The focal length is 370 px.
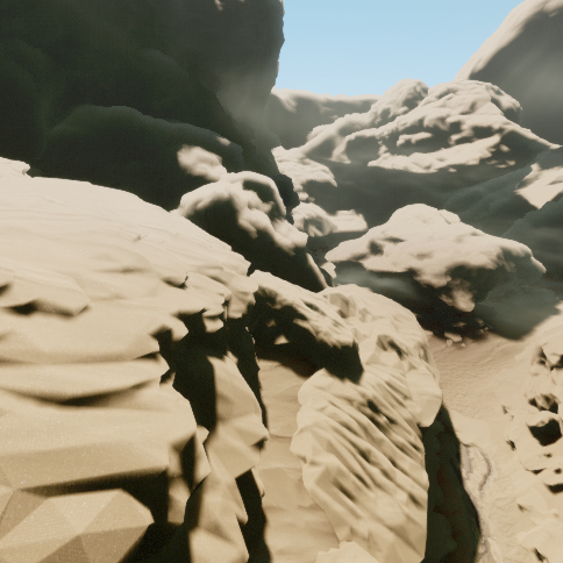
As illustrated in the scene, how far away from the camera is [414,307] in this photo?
32.4m

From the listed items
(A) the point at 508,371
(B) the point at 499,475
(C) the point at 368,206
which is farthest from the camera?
(C) the point at 368,206

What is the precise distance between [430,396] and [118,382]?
1498 cm

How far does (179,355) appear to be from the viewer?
874cm

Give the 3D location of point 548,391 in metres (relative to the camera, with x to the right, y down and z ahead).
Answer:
(13.65, 5.78, 20.14)

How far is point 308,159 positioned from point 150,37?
114 feet

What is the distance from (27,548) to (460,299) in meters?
32.3

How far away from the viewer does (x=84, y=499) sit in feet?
14.1

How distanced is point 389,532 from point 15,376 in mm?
11106

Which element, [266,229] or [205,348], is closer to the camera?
[205,348]

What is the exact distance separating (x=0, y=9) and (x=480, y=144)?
5133 centimetres

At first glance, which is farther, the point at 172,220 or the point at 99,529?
the point at 172,220

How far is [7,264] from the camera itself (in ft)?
22.1

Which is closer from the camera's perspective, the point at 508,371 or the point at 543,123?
the point at 508,371

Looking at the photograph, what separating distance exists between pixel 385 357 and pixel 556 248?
4054 cm

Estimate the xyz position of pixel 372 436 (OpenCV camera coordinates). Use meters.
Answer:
(3.29, 5.71, 13.48)

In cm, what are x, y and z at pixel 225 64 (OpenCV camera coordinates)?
(-646, -2363, 4304)

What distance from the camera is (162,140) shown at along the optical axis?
31100 mm

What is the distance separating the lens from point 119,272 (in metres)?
8.44

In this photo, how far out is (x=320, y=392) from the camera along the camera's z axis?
1386cm

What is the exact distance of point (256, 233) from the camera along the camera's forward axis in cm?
2212

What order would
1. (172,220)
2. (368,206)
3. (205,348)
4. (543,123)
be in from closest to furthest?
(205,348) < (172,220) < (368,206) < (543,123)

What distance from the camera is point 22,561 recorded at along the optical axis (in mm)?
3573
